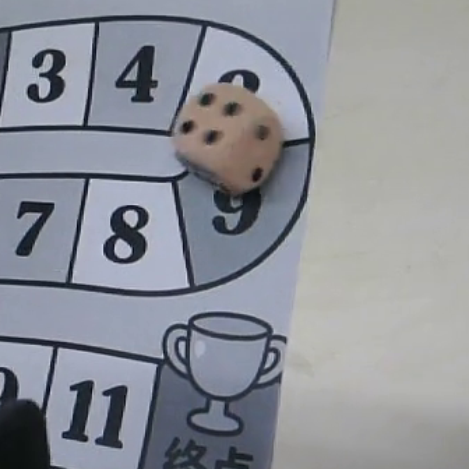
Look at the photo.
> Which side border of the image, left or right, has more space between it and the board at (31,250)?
right
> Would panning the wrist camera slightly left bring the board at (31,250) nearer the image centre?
yes
